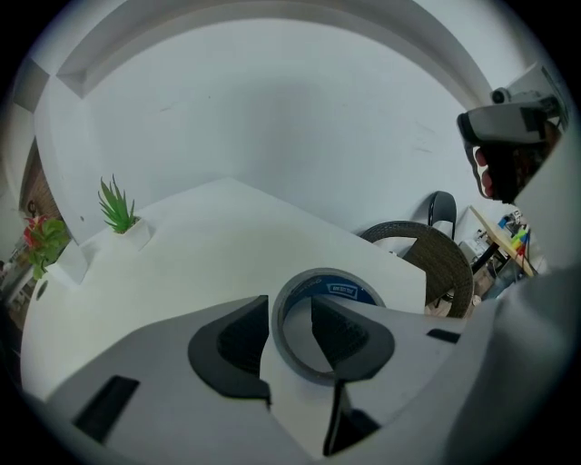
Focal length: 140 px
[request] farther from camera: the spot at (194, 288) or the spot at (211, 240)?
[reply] The spot at (211, 240).
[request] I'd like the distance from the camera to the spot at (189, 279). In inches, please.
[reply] About 5.9 in.
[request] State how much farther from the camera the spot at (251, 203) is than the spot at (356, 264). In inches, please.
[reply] About 4.7 in.
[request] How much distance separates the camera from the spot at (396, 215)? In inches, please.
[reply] About 25.5 in.
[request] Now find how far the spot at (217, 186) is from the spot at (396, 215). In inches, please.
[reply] About 33.6 in.
